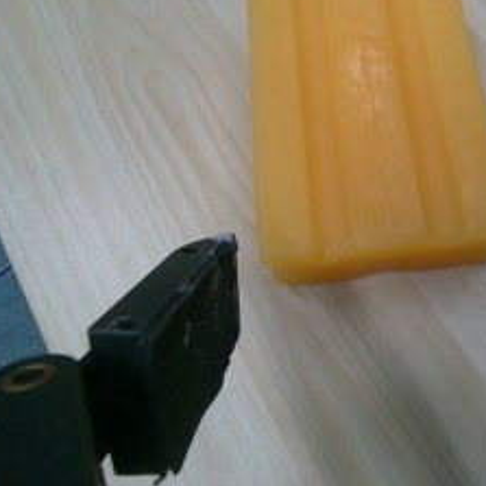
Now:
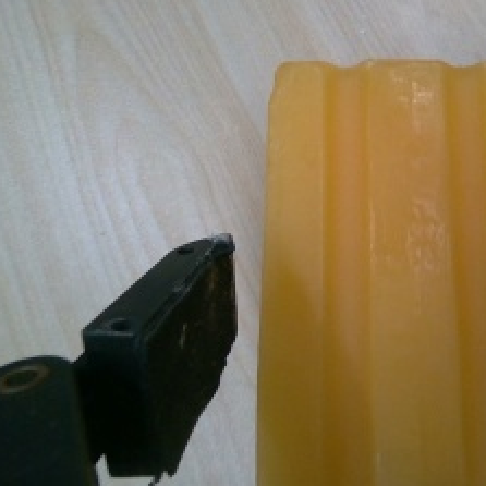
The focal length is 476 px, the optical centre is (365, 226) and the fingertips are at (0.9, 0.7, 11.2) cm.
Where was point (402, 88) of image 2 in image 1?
out of view
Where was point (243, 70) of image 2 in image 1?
[225, 7]
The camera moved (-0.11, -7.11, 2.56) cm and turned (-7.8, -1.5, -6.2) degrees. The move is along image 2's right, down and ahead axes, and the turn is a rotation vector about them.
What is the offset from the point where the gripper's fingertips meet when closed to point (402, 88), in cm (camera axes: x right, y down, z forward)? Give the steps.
Same point in image 1: out of view, so can't triangulate
Estimated depth ≈ 12.1 cm
Right of the camera = (x - centre x) · depth / focal length = (402 - 365) · 12.1 / 476 = 0.9 cm
Down from the camera = (y - centre y) · depth / focal length = (88 - 226) · 12.1 / 476 = -3.5 cm
Offset = (right, down, depth) - fingertips = (0.9, -3.5, 12.1) - (0.9, 0.7, 11.2) = (0.0, -4.2, 0.9) cm
Between the fingers? no
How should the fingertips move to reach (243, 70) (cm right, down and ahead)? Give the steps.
Same point in image 1: (225, 7)
Lens distortion: small
Corrected for the turn = (225, 7) rotated by (7.8, 1.5, 6.2) degrees = (258, -90)
Disparity in y = -90 - 70 = -160 px
Pixels from centre = -90 - 226 = -316 px
Depth = (focal length · move down - pixels from centre · move ahead) / disparity = (476 · (-7.11) - (-316) · 2.56) / (-160) = (-3384.36 - (-808.96)) / (-160) = -2575.4 / (-160) = 16.1 cm
Right of the camera = (x - centre x) · depth / focal length = (243 - 365) · 16.1 / 476 = -4.1 cm
Down from the camera = (y - centre y) · depth / focal length = (70 - 226) · 16.1 / 476 = -5.3 cm
Offset = (right, down, depth) - fingertips = (-4.1, -5.3, 16.1) - (0.9, 0.7, 11.2) = (-5.0, -6.0, 4.9) cm
Between the fingers? no
